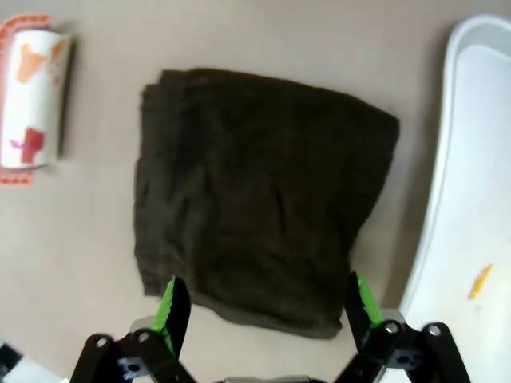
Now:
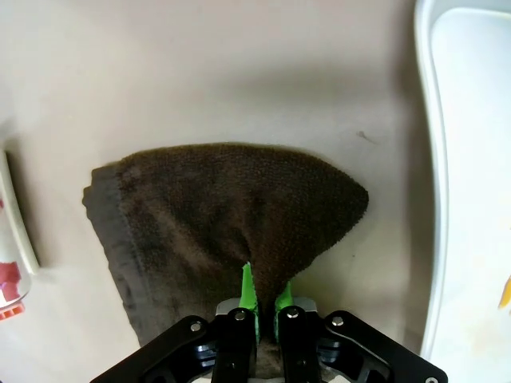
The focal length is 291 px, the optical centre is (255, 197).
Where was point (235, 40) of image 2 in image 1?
[315, 13]
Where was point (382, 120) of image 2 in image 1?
[406, 103]
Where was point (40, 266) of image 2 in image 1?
[60, 155]
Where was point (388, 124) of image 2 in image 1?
[410, 107]
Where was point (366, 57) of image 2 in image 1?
[406, 55]
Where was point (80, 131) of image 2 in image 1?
[158, 40]
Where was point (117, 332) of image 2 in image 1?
[115, 237]
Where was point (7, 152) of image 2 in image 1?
[73, 43]
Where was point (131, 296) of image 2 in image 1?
[146, 194]
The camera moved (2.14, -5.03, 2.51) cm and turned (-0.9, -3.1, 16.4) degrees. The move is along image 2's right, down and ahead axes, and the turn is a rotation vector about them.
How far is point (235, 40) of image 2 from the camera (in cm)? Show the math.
In image 1: (315, 13)
Lens distortion: too large to triangulate
Depth by eye ≈ 13.0 cm
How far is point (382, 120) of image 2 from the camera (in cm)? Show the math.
In image 1: (406, 103)
Lens distortion: too large to triangulate
Depth by eye ≈ 12.9 cm
